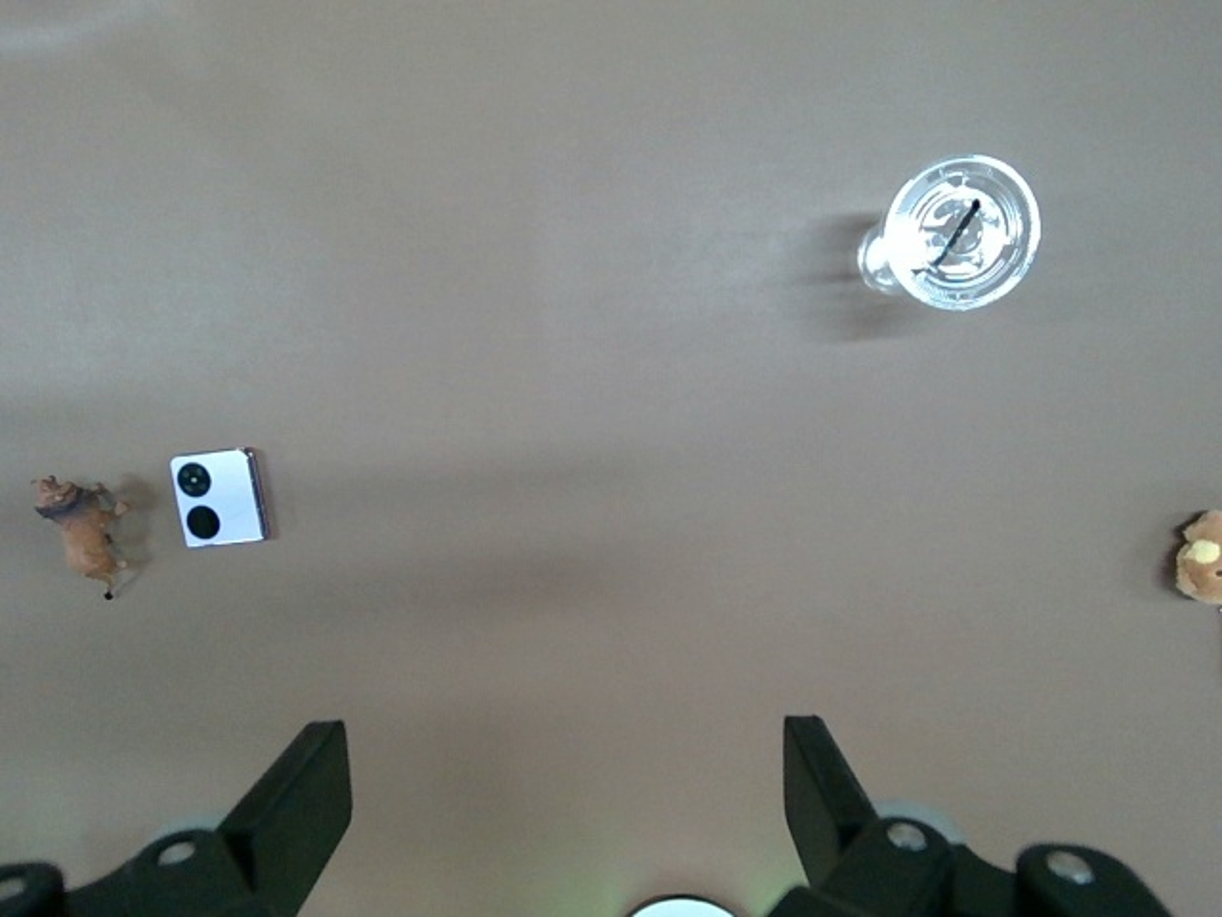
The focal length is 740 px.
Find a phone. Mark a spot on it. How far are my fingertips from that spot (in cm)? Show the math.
Where the fingertips would meet: at (566, 730), depth ≈ 16.4 cm
Phone: at (218, 491), depth ≈ 66.4 cm
Ahead = object depth − fingertip depth = 66.4 − 16.4 = 50.0 cm
Right of the fingertips ≈ -34.8 cm
Down from the fingertips ≈ -3.2 cm
Total distance = √(ahead² + right² + down²) = √(50.0² + (-34.8)² + (-3.2)²) = 61.0 cm
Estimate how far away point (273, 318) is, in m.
0.650
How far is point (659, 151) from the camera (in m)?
0.607
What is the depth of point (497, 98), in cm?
60.9
